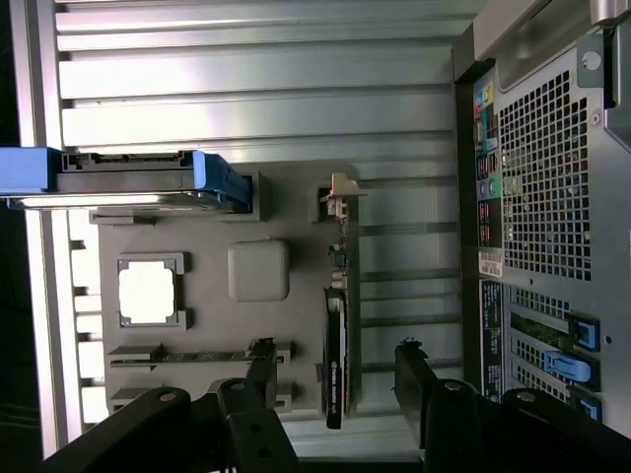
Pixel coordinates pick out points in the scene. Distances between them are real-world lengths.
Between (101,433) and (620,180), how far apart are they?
214mm

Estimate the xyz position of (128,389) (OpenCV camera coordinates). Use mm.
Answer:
(-154, 123, 319)

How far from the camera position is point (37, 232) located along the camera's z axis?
1.077 feet

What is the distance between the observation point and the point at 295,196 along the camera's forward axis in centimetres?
32.6

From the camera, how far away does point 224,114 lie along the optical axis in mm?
328

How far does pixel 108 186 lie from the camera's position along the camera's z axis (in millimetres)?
176

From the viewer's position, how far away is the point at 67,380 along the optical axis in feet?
1.095

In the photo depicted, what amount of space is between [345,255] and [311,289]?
0.085 meters

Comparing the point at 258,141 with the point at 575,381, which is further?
the point at 258,141

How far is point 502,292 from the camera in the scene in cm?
31.9

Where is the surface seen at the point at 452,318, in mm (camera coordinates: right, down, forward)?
(118, 66, 332)

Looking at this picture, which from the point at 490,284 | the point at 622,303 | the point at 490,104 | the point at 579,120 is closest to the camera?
the point at 622,303

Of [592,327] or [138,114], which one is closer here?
[592,327]

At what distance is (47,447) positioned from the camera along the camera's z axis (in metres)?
0.336

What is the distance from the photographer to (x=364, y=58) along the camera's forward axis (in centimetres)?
32.5

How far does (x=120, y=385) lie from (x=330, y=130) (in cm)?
27.9

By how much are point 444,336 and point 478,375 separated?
0.041 m
